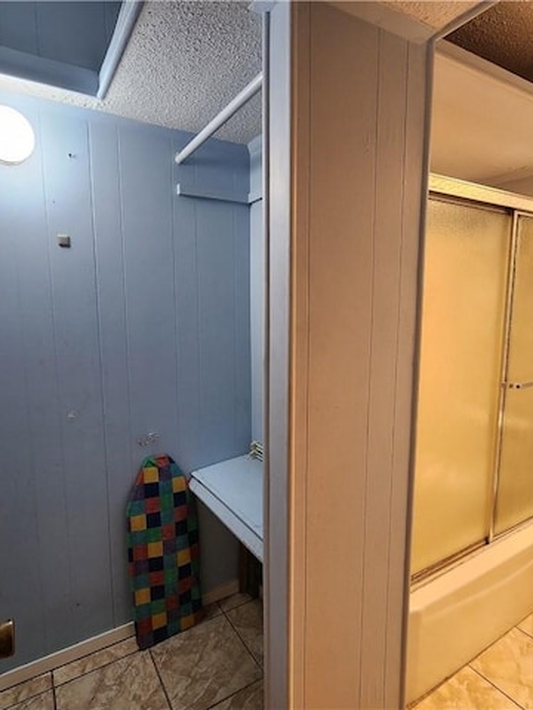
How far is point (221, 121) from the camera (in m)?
1.217
